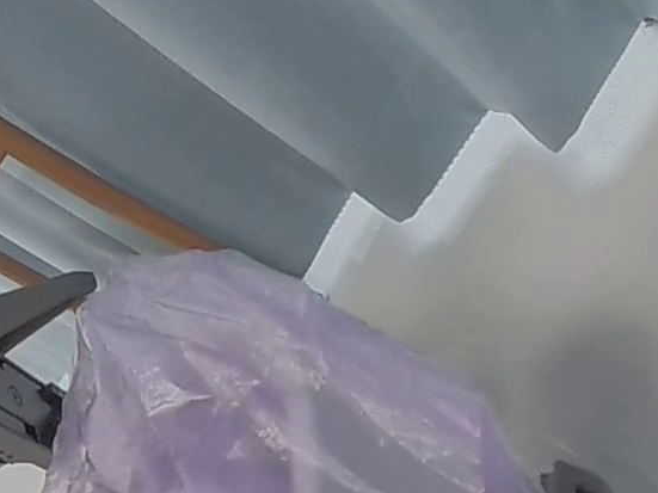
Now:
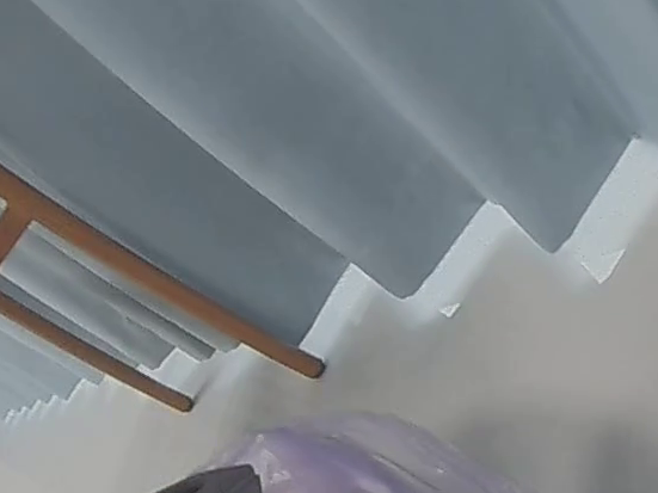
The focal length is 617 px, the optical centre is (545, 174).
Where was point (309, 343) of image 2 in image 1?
[310, 279]
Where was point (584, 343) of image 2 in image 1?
[598, 248]
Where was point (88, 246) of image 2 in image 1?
[67, 181]
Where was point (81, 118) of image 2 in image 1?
[56, 49]
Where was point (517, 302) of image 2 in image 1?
[524, 214]
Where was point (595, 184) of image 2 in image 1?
[603, 74]
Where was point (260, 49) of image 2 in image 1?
out of view
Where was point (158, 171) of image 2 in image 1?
[139, 100]
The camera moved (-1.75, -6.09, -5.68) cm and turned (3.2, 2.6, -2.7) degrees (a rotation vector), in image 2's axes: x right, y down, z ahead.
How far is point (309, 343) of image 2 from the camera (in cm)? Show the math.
Match in image 1: (310, 279)
Lens distortion: too large to triangulate
Estimated depth ≈ 73.0 cm
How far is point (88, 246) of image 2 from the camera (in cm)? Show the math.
Match in image 1: (67, 181)
Lens distortion: too large to triangulate
Estimated depth ≈ 53.1 cm
